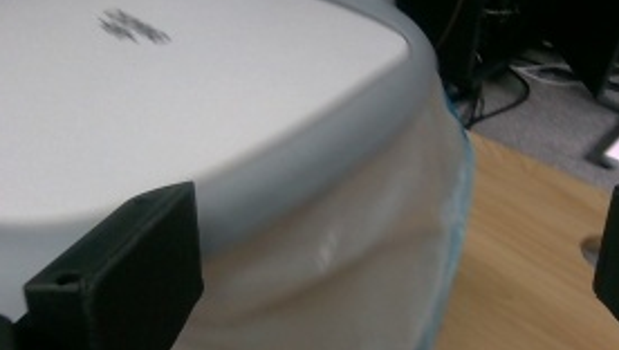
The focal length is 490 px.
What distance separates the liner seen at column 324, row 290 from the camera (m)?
It's roughly 0.152 m from the lens.
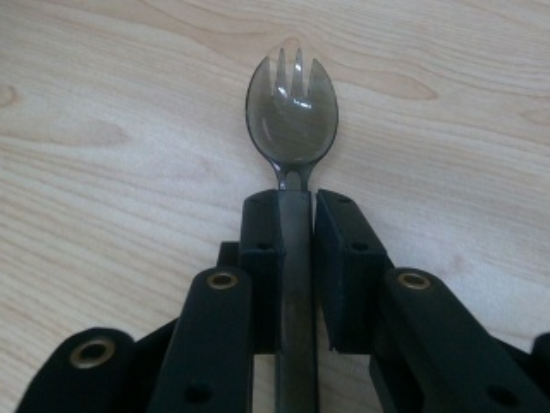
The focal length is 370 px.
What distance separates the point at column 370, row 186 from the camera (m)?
It's roughly 0.124 m from the lens.
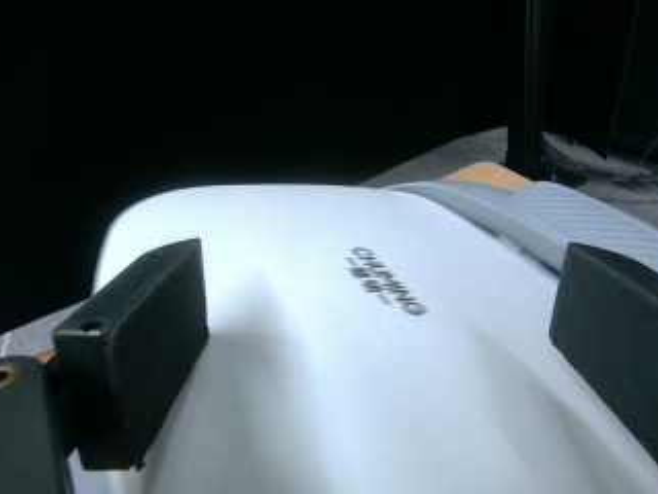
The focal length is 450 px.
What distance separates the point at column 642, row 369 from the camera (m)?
It's roughly 0.072 m from the lens.
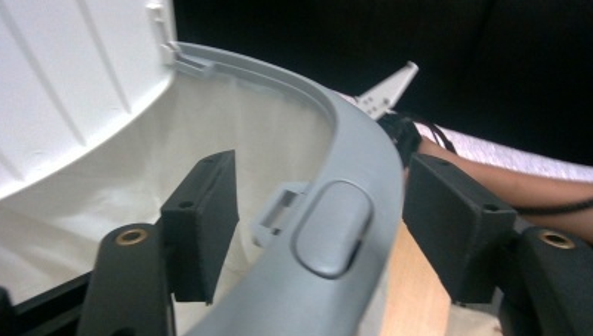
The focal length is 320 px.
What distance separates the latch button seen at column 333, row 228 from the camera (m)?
It's roughly 0.111 m from the lens.
